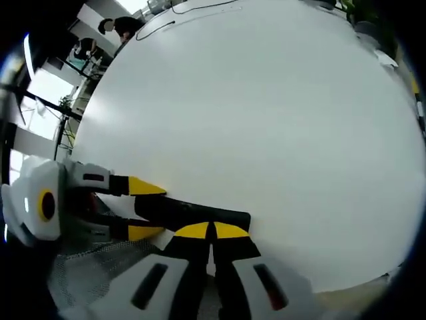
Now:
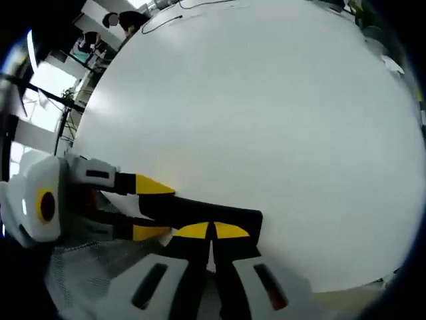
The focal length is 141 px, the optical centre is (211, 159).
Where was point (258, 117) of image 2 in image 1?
[246, 118]
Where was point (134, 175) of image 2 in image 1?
[127, 177]
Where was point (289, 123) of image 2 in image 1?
[277, 123]
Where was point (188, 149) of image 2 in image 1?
[178, 151]
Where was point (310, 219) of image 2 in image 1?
[302, 219]
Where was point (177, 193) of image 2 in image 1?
[168, 194]
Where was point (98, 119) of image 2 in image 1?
[95, 125]
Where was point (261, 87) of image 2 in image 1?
[250, 88]
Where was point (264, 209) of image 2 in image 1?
[253, 210]
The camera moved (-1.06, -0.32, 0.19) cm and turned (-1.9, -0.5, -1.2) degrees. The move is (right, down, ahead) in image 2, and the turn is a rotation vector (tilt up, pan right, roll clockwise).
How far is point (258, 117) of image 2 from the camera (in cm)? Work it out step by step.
Same point in image 1: (246, 118)
Lens distortion: small
Corrected for the turn = (246, 118) rotated by (1.9, 0.5, 1.2) degrees = (249, 114)
Parallax in x = 249 − 258 = -9 px, too small to triangulate
Depth ≈ 14.0 cm
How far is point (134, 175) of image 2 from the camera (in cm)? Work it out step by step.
Same point in image 1: (127, 177)
Lens distortion: too large to triangulate
Depth ≈ 12.7 cm
